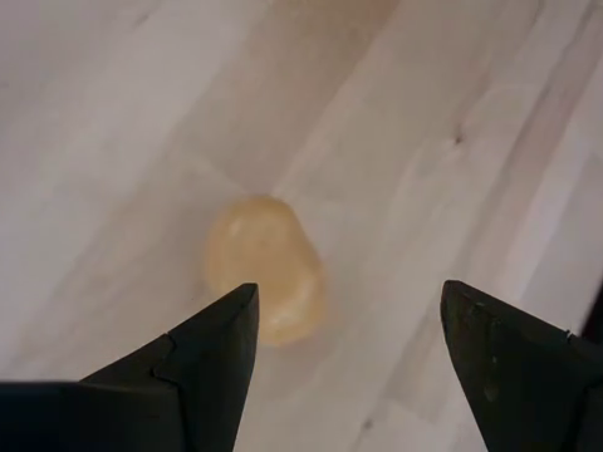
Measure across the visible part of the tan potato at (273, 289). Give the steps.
Physical span ≈ 5.5 cm
Edge pixels: (228, 207), (300, 338)
Span in the image = sqrt((300 - 228)^2 + (338 - 207)^2) = 149 px
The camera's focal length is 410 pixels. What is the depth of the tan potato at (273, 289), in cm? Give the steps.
Distance = focal length * physical span / span in the image = 410 * 5.5 / 149 = 15.1 cm
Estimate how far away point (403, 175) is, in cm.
19.8
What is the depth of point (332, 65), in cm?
18.8
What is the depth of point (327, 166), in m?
0.186
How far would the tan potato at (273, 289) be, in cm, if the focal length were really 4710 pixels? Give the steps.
Distance = focal length * physical span / span in the image = 4710 * 5.5 / 149 = 173.9 cm
